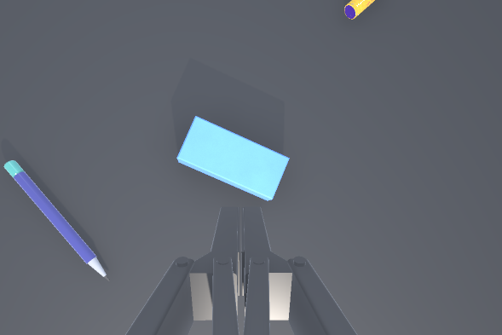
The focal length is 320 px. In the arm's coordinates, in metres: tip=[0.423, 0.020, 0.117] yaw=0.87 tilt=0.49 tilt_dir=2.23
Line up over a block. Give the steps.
Block: at (233, 158)
Going straight down, the gripper lands at: (225, 221)
Offset right in the picture ≈ 0.005 m
Offset up in the picture ≈ 0.053 m
Picture right, in the arm's axes = (cos(yaw), sin(yaw)) = (cos(0.87), sin(0.87)) = (0.645, 0.764)
Picture up, in the arm's axes = (-sin(yaw), cos(yaw)) = (-0.764, 0.645)
Move = offset right × picture right + offset up × picture up = 0.005 × (0.645, 0.764) + 0.053 × (-0.764, 0.645) = (-0.037, 0.038) m
Target = tip + move = (0.423, 0.020) + (-0.037, 0.038) = (0.386, 0.058) m
Length of the move = √((-0.037)² + 0.038²) = 0.053 m
Lined up before the move (within 0.02 m)? 0.053 ≥ 0.02, so no
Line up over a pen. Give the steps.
Pen: at (54, 216)
Going straight down, the gripper lands at: (225, 221)
Offset right in the picture ≈ -0.142 m
Offset up in the picture ≈ 0.005 m
Picture right, in the arm's axes = (cos(yaw), sin(yaw)) = (cos(0.87), sin(0.87)) = (0.645, 0.764)
Picture up, in the arm's axes = (-sin(yaw), cos(yaw)) = (-0.764, 0.645)
Move = offset right × picture right + offset up × picture up = -0.142 × (0.645, 0.764) + 0.005 × (-0.764, 0.645) = (-0.095, -0.105) m
Target = tip + move = (0.423, 0.020) + (-0.095, -0.105) = (0.328, -0.085) m
Length of the move = √((-0.095)² + (-0.105)²) = 0.142 m
Lined up before the move (within 0.02 m)? 0.142 ≥ 0.02, so no
